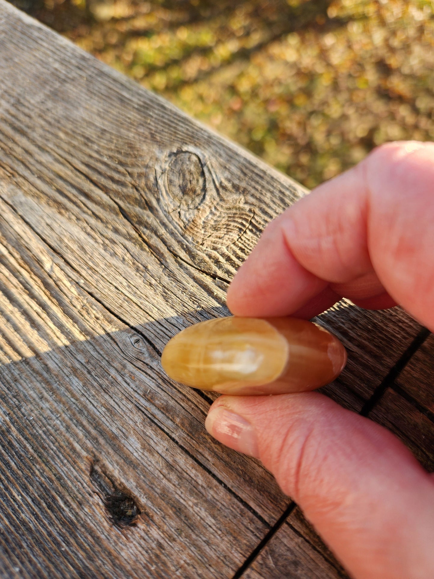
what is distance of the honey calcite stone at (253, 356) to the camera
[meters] Approximately 0.112 m.
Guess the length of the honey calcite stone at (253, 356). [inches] Approximately 1.4 in.
